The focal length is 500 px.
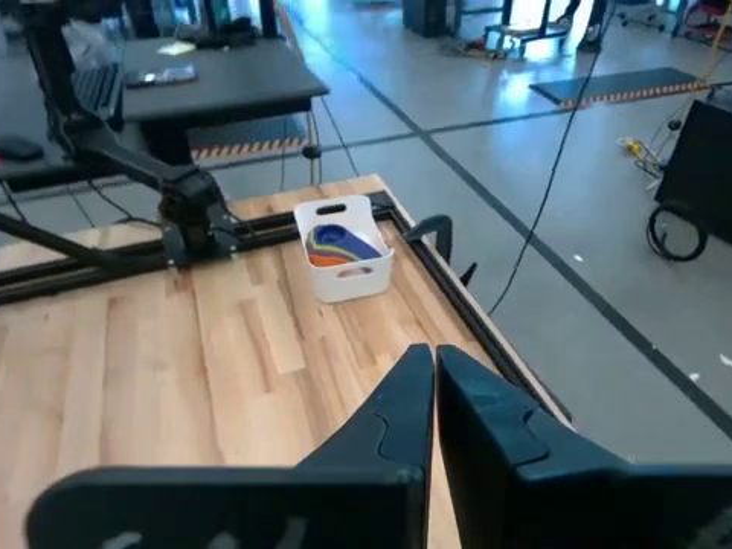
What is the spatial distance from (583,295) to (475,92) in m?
2.413

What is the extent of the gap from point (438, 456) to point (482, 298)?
1.545 meters

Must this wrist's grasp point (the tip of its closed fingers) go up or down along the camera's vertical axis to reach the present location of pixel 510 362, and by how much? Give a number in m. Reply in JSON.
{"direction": "down", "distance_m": 0.104}

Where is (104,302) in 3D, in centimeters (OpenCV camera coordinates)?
(-43.0, 4.7, 83.1)

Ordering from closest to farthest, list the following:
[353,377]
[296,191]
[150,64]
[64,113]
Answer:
[353,377]
[64,113]
[296,191]
[150,64]

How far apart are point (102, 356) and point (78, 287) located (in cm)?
18.7

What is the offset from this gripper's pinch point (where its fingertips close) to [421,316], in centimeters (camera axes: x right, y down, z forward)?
(7.4, 4.7, 67.5)

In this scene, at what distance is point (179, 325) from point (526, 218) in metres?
2.069

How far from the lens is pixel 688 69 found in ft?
13.608

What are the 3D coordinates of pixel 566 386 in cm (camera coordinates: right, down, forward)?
(69.7, 39.0, 167.2)

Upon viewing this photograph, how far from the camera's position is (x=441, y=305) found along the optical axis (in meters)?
0.801

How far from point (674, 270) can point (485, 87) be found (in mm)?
2415

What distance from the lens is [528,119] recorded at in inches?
136.44

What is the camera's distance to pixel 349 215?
87.7 cm

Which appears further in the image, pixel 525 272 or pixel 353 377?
pixel 525 272

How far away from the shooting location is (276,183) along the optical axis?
2.812m

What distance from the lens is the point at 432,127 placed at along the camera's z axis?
11.139ft

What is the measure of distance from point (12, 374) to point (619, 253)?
7.475 ft

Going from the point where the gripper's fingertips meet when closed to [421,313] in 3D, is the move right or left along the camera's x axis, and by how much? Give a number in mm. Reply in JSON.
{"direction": "right", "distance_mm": 74}

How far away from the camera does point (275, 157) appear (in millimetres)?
3072

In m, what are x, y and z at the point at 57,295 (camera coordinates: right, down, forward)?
(-0.517, 0.035, 0.847)

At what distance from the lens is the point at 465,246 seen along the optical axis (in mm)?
2320

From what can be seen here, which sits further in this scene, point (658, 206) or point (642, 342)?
point (658, 206)

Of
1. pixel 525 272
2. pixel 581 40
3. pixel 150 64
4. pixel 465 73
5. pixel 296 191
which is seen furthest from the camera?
pixel 581 40

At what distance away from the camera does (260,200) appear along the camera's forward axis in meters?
1.058

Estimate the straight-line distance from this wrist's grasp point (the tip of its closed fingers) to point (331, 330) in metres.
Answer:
0.665

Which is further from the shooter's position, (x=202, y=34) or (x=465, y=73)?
(x=465, y=73)
